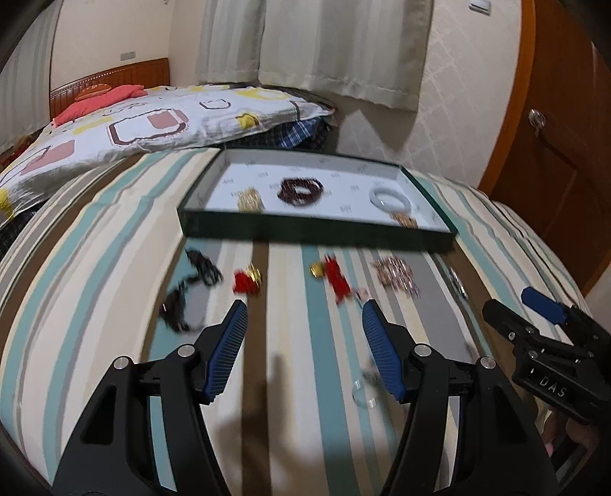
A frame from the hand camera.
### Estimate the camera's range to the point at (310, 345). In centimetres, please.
16.3 centimetres

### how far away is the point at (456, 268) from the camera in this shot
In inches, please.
9.9 inches

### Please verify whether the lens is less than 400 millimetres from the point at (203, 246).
yes

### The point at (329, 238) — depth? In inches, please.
9.6 inches

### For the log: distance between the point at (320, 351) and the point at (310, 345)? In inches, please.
0.3 inches

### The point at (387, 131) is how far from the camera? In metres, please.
0.869 metres

